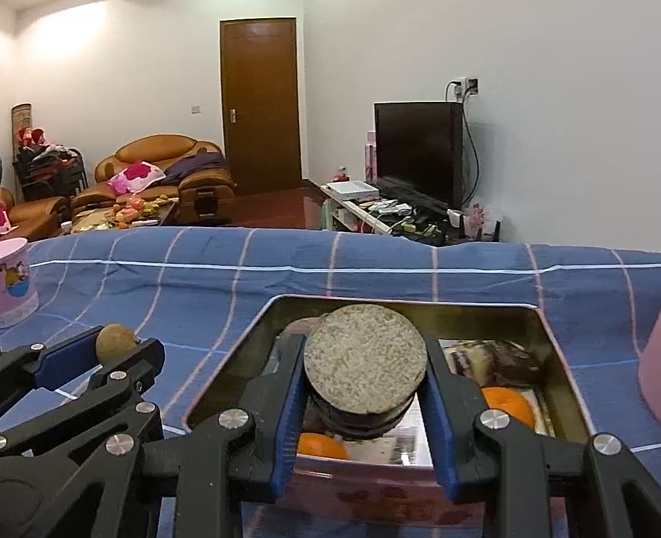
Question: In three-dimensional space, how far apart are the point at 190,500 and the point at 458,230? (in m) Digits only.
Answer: 1.5

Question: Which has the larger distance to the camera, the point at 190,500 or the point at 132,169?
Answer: point at 132,169

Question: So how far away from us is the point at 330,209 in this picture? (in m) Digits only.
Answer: 2.5

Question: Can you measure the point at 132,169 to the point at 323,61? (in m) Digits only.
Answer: 2.1

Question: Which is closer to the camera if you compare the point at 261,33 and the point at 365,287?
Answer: point at 365,287

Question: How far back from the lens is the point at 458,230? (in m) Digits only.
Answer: 1.4

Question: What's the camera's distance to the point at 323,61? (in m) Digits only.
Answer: 3.3

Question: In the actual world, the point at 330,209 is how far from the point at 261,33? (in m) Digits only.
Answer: 2.7

